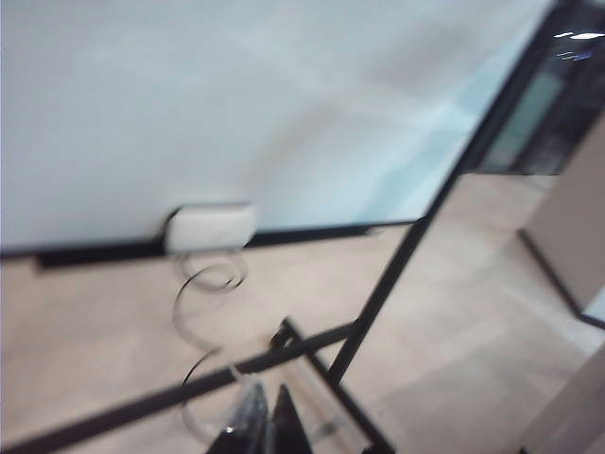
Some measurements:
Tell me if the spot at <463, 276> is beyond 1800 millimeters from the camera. Yes
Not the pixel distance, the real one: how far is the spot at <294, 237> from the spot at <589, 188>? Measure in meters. 2.828 meters
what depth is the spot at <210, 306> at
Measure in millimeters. 1532 millimeters
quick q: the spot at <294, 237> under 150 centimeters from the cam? Yes
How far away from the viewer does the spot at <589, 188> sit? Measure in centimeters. 284.8 centimeters
